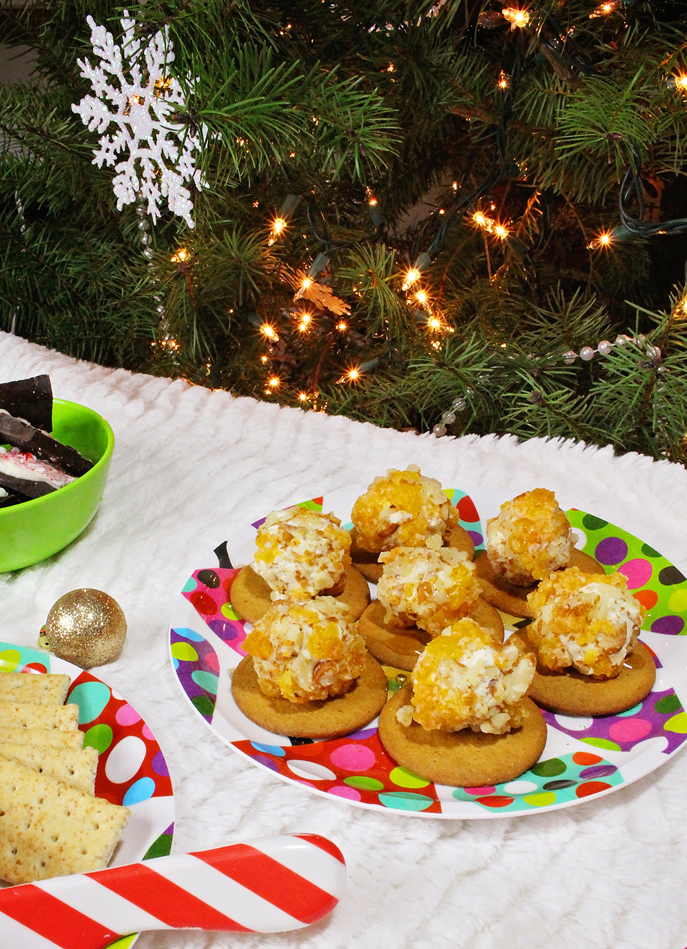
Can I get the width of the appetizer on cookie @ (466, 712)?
52 mm
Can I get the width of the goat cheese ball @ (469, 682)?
48 mm
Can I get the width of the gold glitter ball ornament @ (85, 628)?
29 mm
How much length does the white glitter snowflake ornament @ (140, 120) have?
112 mm
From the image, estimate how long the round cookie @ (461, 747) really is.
54 mm
